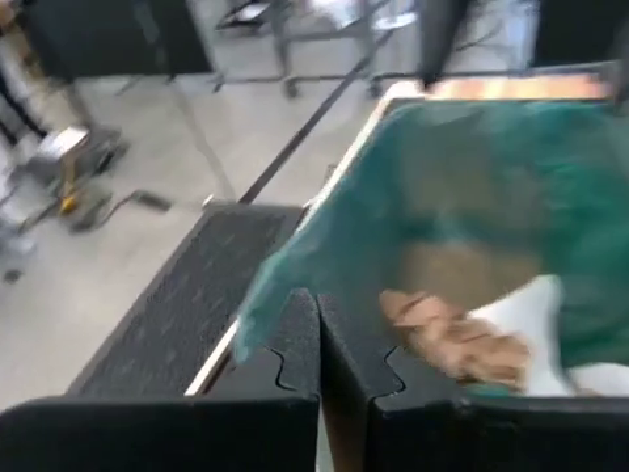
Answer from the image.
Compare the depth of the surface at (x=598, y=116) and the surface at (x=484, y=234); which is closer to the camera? surface at (x=598, y=116)
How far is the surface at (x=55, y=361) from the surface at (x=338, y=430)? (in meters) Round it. 1.78
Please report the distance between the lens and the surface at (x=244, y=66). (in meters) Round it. 3.49
